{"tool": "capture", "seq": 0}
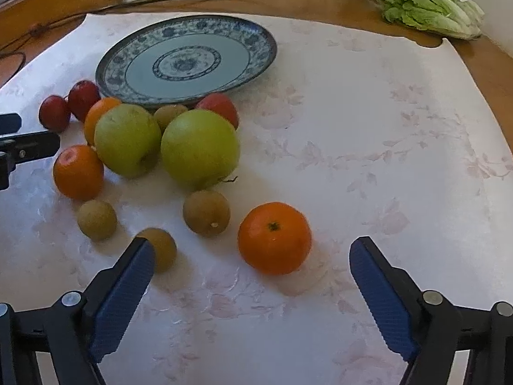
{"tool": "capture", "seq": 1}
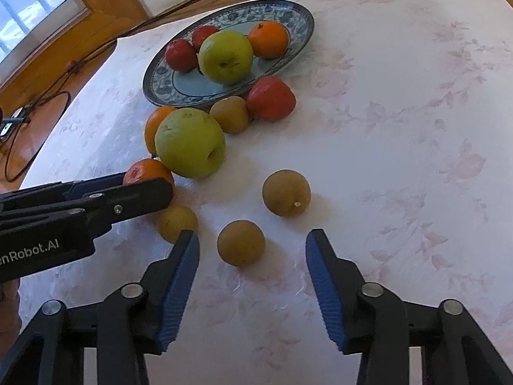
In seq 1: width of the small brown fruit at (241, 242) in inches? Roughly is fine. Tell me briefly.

Maybe 1 in.

